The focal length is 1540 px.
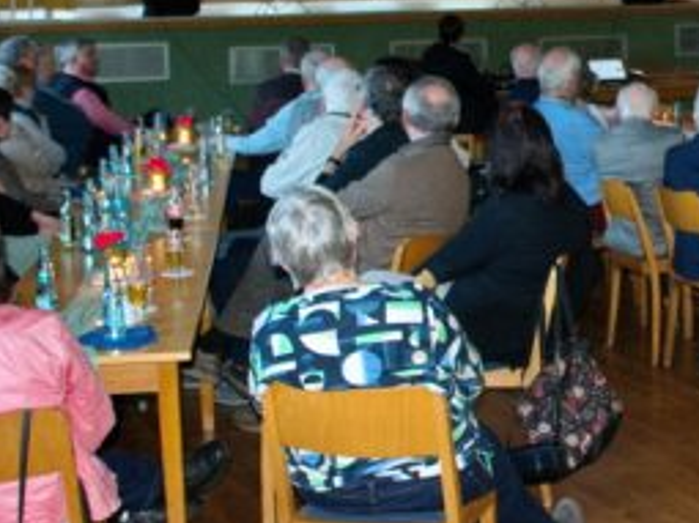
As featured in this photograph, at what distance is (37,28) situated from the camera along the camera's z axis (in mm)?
12428

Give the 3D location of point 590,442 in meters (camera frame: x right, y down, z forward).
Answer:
(0.65, 0.49, 4.19)

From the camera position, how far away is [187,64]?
509 inches

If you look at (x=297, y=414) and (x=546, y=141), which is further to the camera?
(x=546, y=141)

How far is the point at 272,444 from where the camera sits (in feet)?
12.0

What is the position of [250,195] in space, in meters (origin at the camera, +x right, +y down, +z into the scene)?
(-0.52, -0.36, 8.44)

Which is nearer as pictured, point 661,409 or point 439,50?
point 661,409

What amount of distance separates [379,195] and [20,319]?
198 cm

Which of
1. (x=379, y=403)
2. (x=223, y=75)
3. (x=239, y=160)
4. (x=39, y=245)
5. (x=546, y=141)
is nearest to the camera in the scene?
(x=379, y=403)

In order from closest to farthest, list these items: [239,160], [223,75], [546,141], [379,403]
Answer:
[379,403] < [546,141] < [239,160] < [223,75]

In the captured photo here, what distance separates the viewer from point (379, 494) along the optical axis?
3.71m

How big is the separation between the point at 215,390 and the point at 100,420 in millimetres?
2400

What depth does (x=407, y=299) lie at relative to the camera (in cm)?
359

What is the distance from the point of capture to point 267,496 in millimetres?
4435

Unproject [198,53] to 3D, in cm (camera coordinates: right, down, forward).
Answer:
(-123, -172, 1292)

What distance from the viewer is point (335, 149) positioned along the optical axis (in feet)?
21.5

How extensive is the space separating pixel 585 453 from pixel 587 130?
3.20 m

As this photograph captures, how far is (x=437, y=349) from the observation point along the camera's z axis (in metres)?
3.58

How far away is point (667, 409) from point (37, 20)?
8.05 metres

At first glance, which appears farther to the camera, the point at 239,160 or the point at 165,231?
the point at 239,160

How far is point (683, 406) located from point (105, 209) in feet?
7.62

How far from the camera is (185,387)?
6.43 metres

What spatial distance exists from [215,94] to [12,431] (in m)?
9.70
